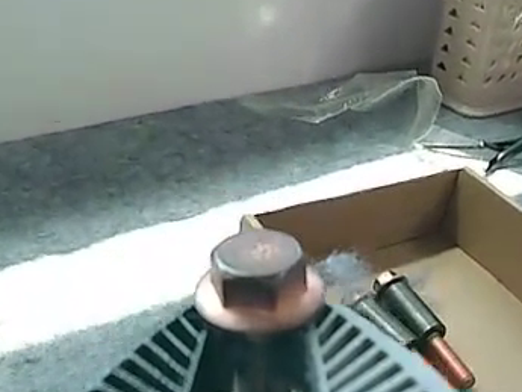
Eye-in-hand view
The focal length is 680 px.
Compute the depth of the bolt at <261, 274> in camera coordinates.
Options: 10.3 centimetres | 3.0 centimetres | 5.6 centimetres | 1.7 centimetres
Answer: 10.3 centimetres
Compute the depth of the spot at pixel <12, 114> in camera coordinates.
Options: 47.8 centimetres | 27.9 centimetres | 16.3 centimetres | 9.5 centimetres
Answer: 47.8 centimetres
Compute the depth of the spot at pixel <71, 166> in camera coordinates.
Options: 100.4 centimetres | 46.7 centimetres
Answer: 46.7 centimetres
Compute the depth of the spot at pixel <296, 102> in camera coordinates.
Options: 125.4 centimetres | 57.8 centimetres | 26.6 centimetres
Answer: 57.8 centimetres
Compute the depth of the spot at pixel <259, 85> in camera coordinates.
Options: 58.2 centimetres | 313.8 centimetres | 179.0 centimetres | 102.1 centimetres
Answer: 58.2 centimetres
Compute the depth of the spot at pixel <513, 274> in camera coordinates.
Options: 26.1 centimetres | 12.1 centimetres | 38.3 centimetres | 17.7 centimetres
Answer: 38.3 centimetres
Say the depth of the spot at pixel <85, 176>.
Options: 87.0 centimetres | 165.3 centimetres | 314.1 centimetres | 45.8 centimetres
Answer: 45.8 centimetres
I want to know how far the spot at pixel <12, 114> is from the bolt at <261, 274>.
Options: 41.8 centimetres | 68.3 centimetres
Answer: 41.8 centimetres
